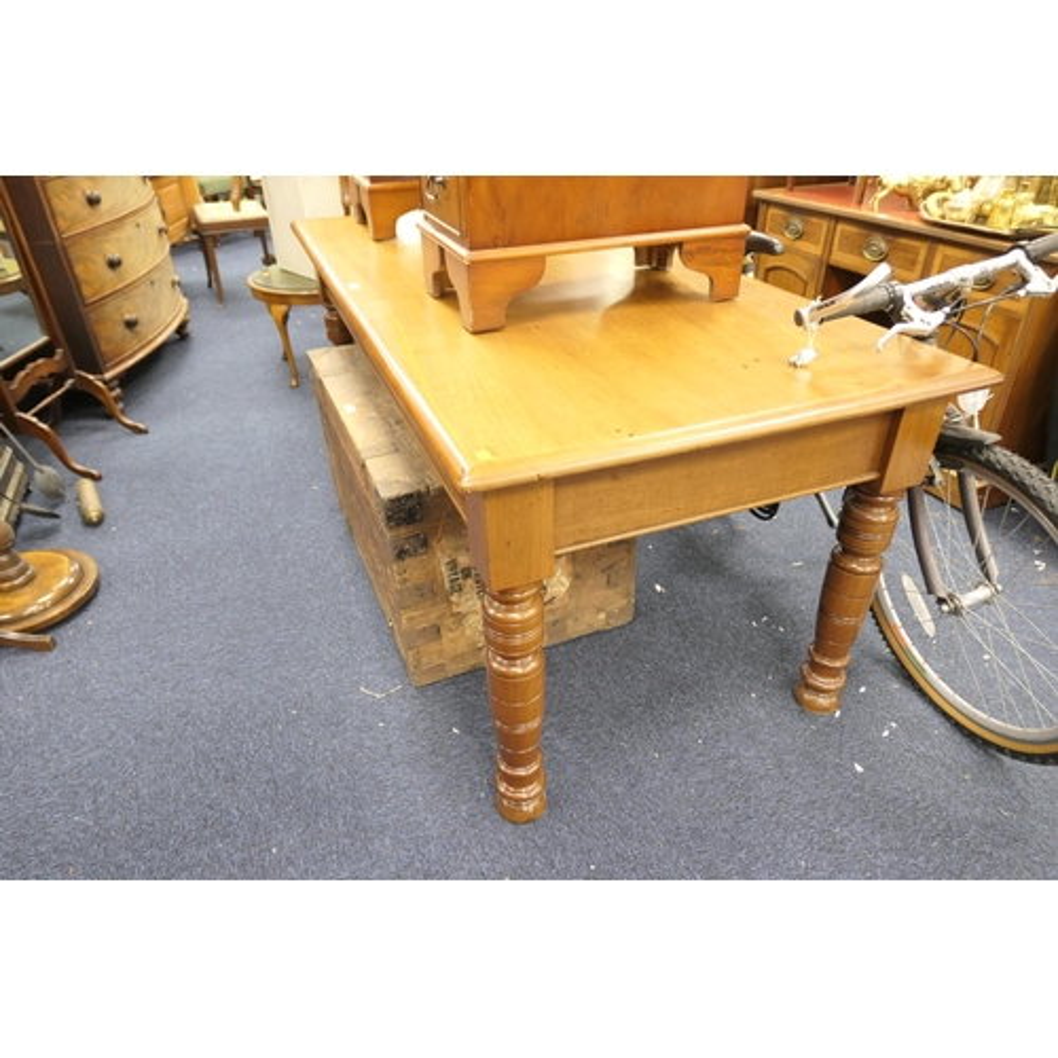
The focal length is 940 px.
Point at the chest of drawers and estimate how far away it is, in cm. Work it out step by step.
Position in the image: (568, 223)
Opposite edges: (424, 244), (741, 219)
Size in pixels = sqrt((741 - 424)^2 + (244 - 219)^2) = 318 px
True size ≈ 63.7 cm
Depth = focal length * true size / size in pixels = 940 * 63.7 / 318 = 188.3 cm
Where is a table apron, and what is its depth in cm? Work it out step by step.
Position in the image: (741, 475)
Opposite edges: (555, 517), (936, 432)
Size in pixels = sqrt((936 - 555)^2 + (517 - 432)^2) = 390 px
True size ≈ 71.6 cm
Depth = focal length * true size / size in pixels = 940 * 71.6 / 390 = 172.6 cm
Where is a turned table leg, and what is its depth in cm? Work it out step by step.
Position in the image: (517, 699)
Opposite edges: (513, 589), (521, 822)
Size in pixels = sqrt((521 - 513)^2 + (822 - 589)^2) = 233 px
True size ≈ 46.6 cm
Depth = focal length * true size / size in pixels = 940 * 46.6 / 233 = 188.0 cm
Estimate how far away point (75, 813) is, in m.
2.200
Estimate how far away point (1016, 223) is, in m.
2.747
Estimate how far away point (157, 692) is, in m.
2.527
